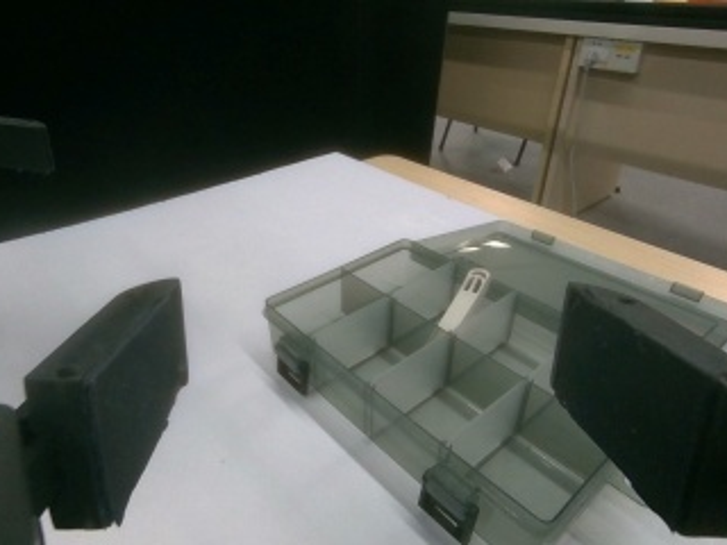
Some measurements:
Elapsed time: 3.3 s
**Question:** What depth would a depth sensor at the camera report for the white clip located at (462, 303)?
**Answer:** ~32.3 centimetres

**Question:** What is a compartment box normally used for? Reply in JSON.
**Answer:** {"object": "compartment box", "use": "storing and sorting small items"}

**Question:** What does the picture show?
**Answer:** Two dark gripper fingers reach over a white-covered table where an open, see-through compartment box holds a small white item.

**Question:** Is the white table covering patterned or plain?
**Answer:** The white covering is plain.

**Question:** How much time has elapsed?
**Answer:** The elapsed time is 3.3 s.

